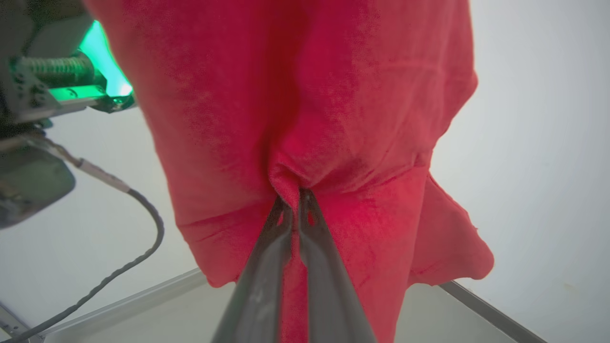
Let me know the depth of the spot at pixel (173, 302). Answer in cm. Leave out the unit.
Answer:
103.6
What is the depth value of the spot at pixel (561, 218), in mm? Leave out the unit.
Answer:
388
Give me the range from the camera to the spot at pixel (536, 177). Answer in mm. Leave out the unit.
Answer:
403
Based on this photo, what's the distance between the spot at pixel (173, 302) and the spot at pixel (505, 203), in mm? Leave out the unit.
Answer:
1254
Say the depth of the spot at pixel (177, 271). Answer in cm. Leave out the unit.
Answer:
106.2
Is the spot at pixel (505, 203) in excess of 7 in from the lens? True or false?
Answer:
True.
